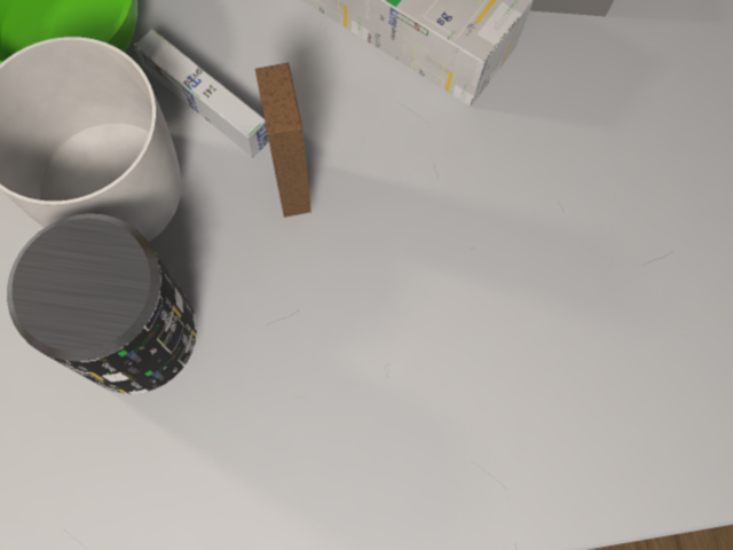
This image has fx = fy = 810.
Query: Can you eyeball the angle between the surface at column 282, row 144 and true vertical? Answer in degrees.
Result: 0°.
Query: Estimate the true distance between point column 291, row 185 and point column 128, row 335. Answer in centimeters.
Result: 13.8 centimetres.
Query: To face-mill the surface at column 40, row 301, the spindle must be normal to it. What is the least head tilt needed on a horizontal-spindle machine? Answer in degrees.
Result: 90°.
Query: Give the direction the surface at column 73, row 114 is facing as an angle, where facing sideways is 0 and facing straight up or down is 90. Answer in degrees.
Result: 4°.
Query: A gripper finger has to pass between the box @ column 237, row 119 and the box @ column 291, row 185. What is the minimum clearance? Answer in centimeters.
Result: 1.3 centimetres.
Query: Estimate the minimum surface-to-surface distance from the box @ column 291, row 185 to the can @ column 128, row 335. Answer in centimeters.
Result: 7.8 centimetres.
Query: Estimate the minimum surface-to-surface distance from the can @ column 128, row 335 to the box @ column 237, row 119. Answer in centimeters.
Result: 9.7 centimetres.
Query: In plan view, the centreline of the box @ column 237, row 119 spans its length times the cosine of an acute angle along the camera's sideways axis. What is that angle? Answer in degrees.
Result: 41°.
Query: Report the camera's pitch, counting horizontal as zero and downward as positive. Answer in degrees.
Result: 73°.
